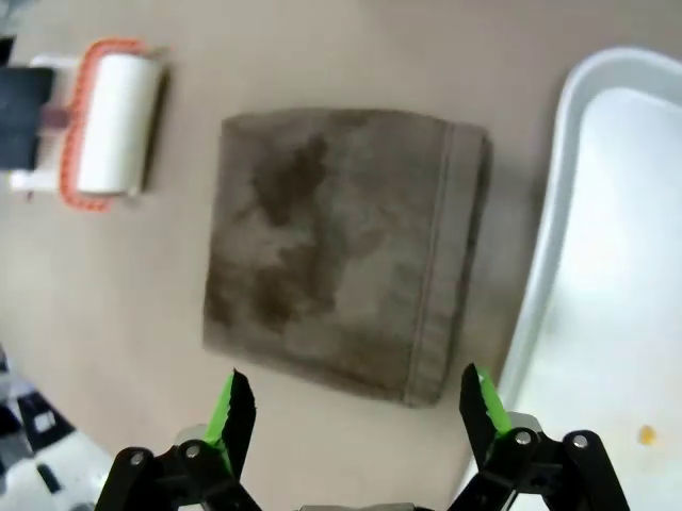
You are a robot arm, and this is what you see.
What is the range offset of pixel (317,462) behind pixel (498,242)? Report lengths in cm. Round it.
6 cm.
What is the depth value of pixel (290,163)? Report lengths in cm. Round it.
23 cm.
Find the distance between pixel (552,422) and the camera. Report lengths in cm. Round it.
19 cm.
Work out how far pixel (113,178) is from the camera's viewpoint. Report lengths in cm. Round it.
25 cm.
